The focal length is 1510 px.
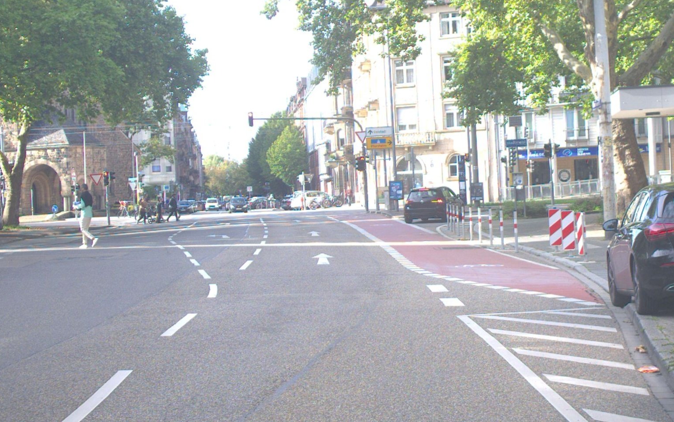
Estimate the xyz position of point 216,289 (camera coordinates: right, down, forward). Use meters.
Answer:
(-1.85, 1.20, 23.17)

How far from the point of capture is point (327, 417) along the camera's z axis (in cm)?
987

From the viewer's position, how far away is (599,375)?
12.1 meters

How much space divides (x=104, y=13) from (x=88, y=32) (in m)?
1.00

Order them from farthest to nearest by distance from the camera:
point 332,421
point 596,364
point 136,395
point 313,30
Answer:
1. point 313,30
2. point 596,364
3. point 136,395
4. point 332,421

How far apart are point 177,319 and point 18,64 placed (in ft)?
143

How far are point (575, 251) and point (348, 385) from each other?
20.3 meters

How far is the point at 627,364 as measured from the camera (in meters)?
12.7

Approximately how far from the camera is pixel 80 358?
541 inches

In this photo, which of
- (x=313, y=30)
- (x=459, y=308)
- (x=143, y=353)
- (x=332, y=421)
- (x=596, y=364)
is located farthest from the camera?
(x=313, y=30)

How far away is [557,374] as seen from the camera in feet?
39.9

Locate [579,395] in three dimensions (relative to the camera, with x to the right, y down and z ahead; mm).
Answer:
(1737, 1312, 10791)

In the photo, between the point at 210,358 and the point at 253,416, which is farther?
the point at 210,358

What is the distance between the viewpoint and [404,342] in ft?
48.4

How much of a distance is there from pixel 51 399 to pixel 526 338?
5.62 metres

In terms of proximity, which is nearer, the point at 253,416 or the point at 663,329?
the point at 253,416

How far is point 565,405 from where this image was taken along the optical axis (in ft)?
34.0

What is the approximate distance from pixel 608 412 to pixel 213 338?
20.3 ft

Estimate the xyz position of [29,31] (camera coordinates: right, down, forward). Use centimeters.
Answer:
(-1241, -720, 6106)

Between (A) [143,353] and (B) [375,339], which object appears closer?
(A) [143,353]

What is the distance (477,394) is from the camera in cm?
1104

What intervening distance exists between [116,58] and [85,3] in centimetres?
430

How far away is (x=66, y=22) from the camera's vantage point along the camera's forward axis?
6024 centimetres
